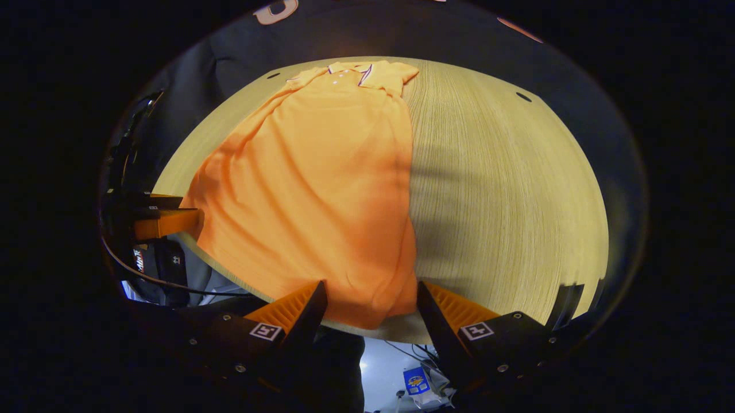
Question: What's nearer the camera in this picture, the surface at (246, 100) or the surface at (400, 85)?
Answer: the surface at (400, 85)

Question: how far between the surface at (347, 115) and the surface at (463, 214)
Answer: 7.6 inches

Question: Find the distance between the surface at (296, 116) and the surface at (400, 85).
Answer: 7.3 inches

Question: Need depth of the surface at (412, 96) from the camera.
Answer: 9.5 inches

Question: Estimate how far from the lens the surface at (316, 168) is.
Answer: 6.8 inches

